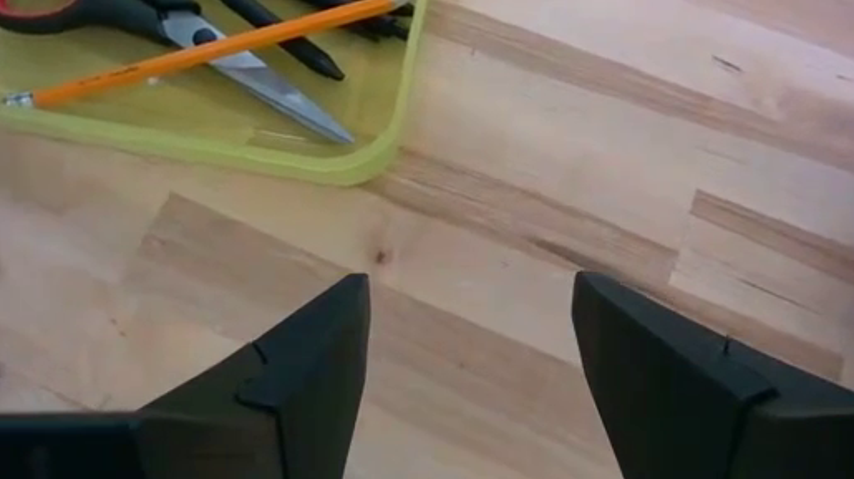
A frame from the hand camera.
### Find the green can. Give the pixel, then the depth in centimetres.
I can't see the green can here.

